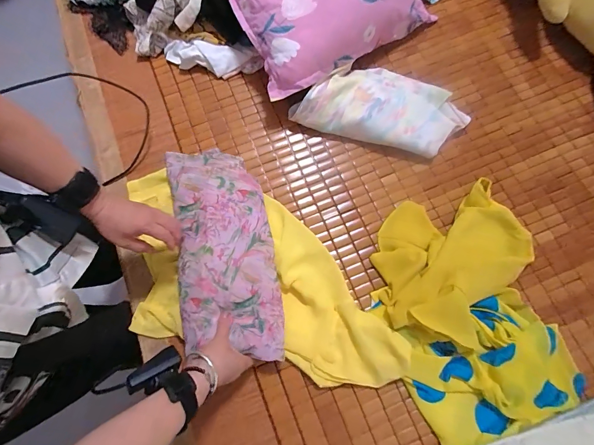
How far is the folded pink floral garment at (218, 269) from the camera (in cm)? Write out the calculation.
Opposite edges: (218, 149), (236, 349)
Physical span ≈ 34.4 cm
Apparent span = √((236 - 218)² + (349 - 149)²) = 201 px
Focal length ≈ 320 px
Distance = focal length · physical span / apparent span = 320 · 34.4 / 201 = 54.8 cm
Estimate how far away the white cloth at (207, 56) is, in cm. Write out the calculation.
Opposite edges: (164, 51), (262, 66)
Physical span ≈ 21.6 cm
Apparent span = √((262 - 164)² + (66 - 51)²) = 99 px
Distance = focal length · physical span / apparent span = 320 · 21.6 / 99 = 69.8 cm
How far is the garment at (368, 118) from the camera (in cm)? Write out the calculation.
Opposite edges: (309, 89), (464, 126)
Physical span ≈ 32.2 cm
Apparent span = √((464 - 309)² + (126 - 89)²) = 159 px
Distance = focal length · physical span / apparent span = 320 · 32.2 / 159 = 64.8 cm
